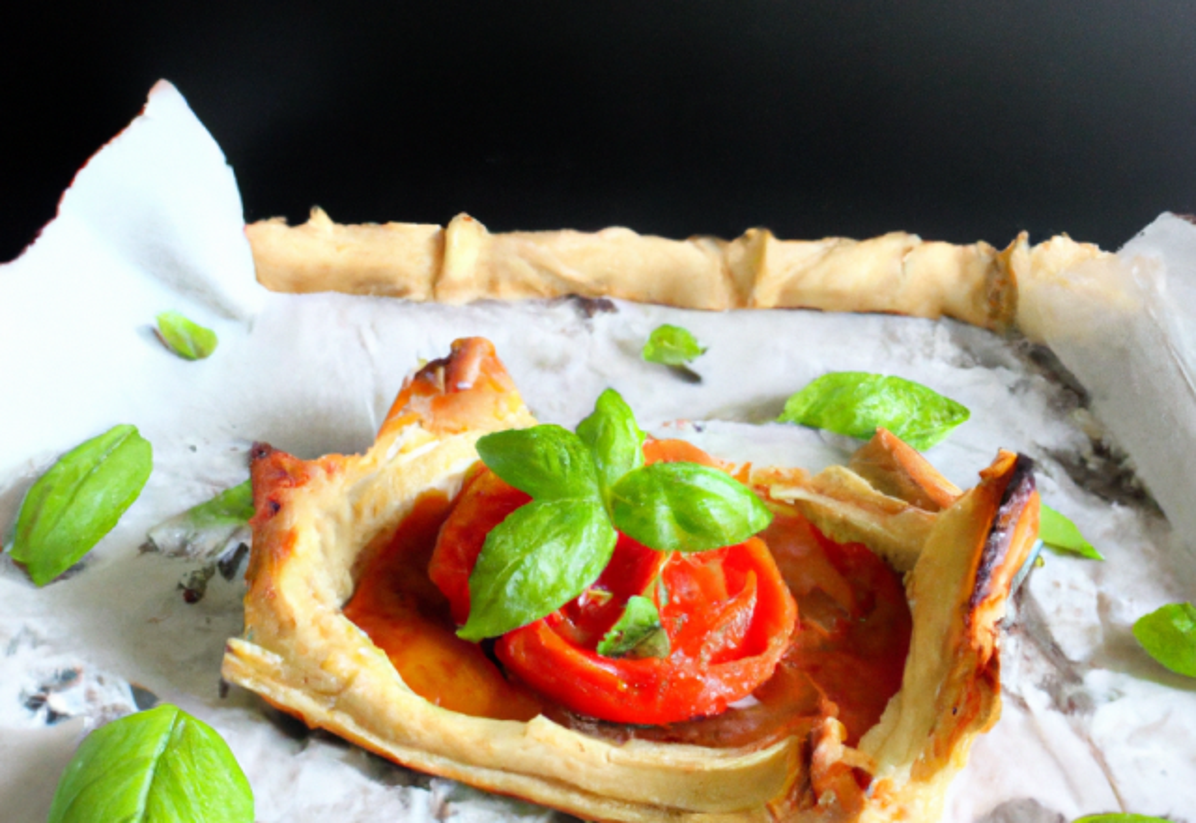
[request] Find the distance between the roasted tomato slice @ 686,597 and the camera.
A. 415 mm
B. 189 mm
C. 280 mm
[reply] C
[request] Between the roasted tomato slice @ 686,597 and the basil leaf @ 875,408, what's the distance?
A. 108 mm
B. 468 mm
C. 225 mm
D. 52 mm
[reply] A
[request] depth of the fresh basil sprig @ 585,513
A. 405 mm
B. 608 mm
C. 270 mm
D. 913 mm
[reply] C
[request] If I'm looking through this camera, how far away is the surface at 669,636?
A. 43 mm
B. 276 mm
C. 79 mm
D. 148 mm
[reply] B
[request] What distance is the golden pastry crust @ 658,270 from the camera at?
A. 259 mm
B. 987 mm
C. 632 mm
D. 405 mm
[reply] D
